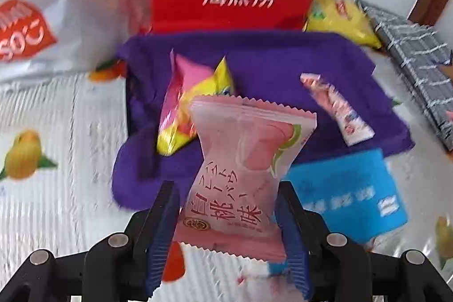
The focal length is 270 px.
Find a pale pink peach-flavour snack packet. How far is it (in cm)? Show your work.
Location: (244, 165)
Endpoints: (223, 252), (255, 99)
Span in pixels = sqrt((255 - 223)**2 + (252 - 99)**2) = 156 px
True span ~ 6.6 cm
Distance = focal length * true span / span in pixels = 270 * 6.6 / 156 = 11.4 cm
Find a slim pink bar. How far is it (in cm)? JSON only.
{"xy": [337, 108], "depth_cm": 31.7}
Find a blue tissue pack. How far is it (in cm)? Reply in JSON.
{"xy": [346, 196], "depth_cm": 21.4}
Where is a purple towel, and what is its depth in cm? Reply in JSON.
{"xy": [275, 73], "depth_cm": 37.4}
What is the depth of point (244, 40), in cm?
37.5
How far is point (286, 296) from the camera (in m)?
0.190
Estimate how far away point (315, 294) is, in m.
0.060
